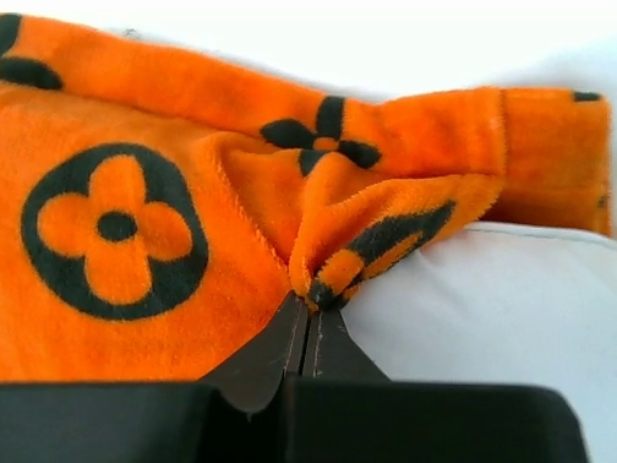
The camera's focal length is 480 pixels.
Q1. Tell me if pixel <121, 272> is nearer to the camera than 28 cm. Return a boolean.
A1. true

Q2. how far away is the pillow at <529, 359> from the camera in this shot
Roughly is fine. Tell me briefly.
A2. Roughly 15 cm.

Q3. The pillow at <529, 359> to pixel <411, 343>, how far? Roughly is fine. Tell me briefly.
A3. It comes to 4 cm.

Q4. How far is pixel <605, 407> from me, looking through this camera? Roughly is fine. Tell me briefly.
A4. Depth: 15 cm.

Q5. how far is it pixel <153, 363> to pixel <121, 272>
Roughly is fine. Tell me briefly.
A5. approx 3 cm

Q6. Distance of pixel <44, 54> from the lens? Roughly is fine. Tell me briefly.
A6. Pixel <44, 54> sits about 22 cm away.

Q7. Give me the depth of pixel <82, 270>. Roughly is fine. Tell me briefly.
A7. I'd say 17 cm.

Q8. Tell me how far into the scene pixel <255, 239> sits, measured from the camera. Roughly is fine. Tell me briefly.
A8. 17 cm, roughly.

